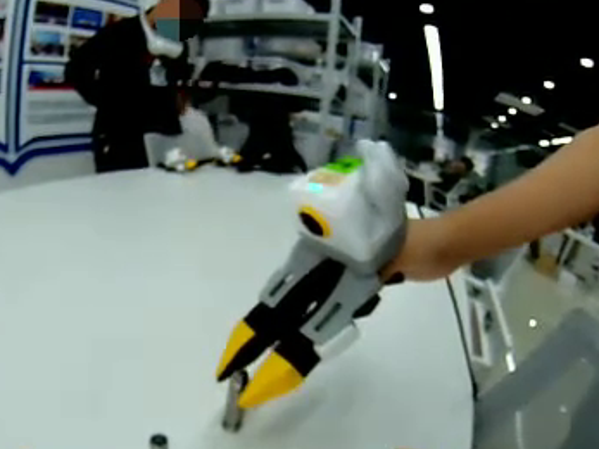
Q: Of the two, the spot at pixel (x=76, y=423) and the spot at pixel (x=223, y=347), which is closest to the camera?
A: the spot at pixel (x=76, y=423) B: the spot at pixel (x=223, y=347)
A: A: the spot at pixel (x=76, y=423)
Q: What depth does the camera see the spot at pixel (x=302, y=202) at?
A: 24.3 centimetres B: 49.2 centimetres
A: A: 24.3 centimetres
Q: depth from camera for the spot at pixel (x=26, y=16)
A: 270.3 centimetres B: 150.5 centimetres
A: B: 150.5 centimetres
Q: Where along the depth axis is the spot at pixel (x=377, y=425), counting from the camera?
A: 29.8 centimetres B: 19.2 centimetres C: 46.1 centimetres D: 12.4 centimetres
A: A: 29.8 centimetres
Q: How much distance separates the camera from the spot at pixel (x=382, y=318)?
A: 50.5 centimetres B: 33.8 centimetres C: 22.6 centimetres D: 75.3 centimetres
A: A: 50.5 centimetres
